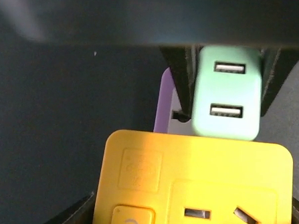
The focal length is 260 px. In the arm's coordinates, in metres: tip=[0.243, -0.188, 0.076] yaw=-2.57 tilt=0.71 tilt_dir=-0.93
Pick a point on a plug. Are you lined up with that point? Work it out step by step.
Plug: pixel (227, 96)
Spot straight below the gripper: (188, 211)
Offset right in the image ≈ 0.015 m
Offset up in the image ≈ 0.042 m
Image right, in the arm's axes = (cos(yaw), sin(yaw)) = (cos(-2.57), sin(-2.57)) = (-0.841, -0.541)
Image up, in the arm's axes = (-sin(yaw), cos(yaw)) = (0.541, -0.841)
Move = offset right × image right + offset up × image up = 0.015 × (-0.841, -0.541) + 0.042 × (0.541, -0.841) = (0.010, -0.043) m
Goal = tip + move = (0.243, -0.188) + (0.010, -0.043) = (0.253, -0.231) m
Length of the move = √(0.010² + (-0.043)²) = 0.044 m
Lined up (within 0.02 m)? 0.044 ≥ 0.02, so no
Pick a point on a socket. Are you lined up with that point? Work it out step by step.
Socket: pixel (192, 206)
Spot straight below the gripper: (188, 211)
Offset right in the image ≈ 0.003 m
Offset up in the image ≈ 0.003 m
Image right, in the arm's axes = (cos(yaw), sin(yaw)) = (cos(-2.57), sin(-2.57)) = (-0.841, -0.541)
Image up, in the arm's axes = (-sin(yaw), cos(yaw)) = (0.541, -0.841)
Move = offset right × image right + offset up × image up = 0.003 × (-0.841, -0.541) + 0.003 × (0.541, -0.841) = (-0.001, -0.004) m
Goal = tip + move = (0.243, -0.188) + (-0.001, -0.004) = (0.242, -0.192) m
Length of the move = √((-0.001)² + (-0.004)²) = 0.004 m
Lined up (within 0.02 m)? 0.004 < 0.02, so yes
